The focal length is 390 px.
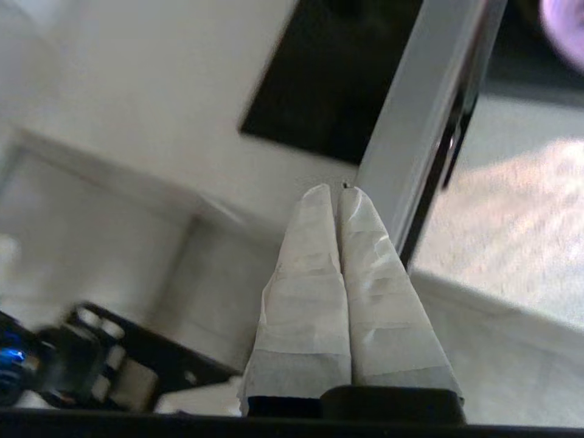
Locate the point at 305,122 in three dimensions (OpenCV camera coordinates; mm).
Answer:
(18, -128, 523)

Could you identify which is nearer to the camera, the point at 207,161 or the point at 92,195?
the point at 207,161

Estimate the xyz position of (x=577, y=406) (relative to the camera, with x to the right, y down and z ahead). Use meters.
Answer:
(0.689, 0.451, 0.924)

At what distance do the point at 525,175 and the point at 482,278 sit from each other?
124 millimetres

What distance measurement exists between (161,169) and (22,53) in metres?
0.396

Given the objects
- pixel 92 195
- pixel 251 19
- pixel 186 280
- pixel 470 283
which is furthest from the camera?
pixel 186 280

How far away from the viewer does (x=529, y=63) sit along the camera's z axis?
427 mm

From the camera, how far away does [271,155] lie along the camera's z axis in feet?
1.741

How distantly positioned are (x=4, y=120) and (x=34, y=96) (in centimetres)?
8.0

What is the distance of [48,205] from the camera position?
0.955 m

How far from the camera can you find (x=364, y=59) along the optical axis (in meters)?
0.512

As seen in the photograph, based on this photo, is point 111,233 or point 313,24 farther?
point 111,233

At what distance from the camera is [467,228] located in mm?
434

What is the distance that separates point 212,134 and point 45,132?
0.343m

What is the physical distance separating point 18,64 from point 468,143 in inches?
32.17

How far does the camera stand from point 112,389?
0.533 m

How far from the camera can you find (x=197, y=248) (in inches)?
60.18

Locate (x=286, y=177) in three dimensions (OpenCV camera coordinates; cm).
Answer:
(-0.7, -5.4, 51.6)

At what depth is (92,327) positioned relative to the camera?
553 millimetres

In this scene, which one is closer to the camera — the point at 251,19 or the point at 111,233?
the point at 251,19

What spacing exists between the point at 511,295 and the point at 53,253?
1036mm

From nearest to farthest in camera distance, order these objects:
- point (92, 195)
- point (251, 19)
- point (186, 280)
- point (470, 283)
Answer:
point (470, 283) < point (251, 19) < point (92, 195) < point (186, 280)

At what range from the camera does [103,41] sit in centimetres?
68.9
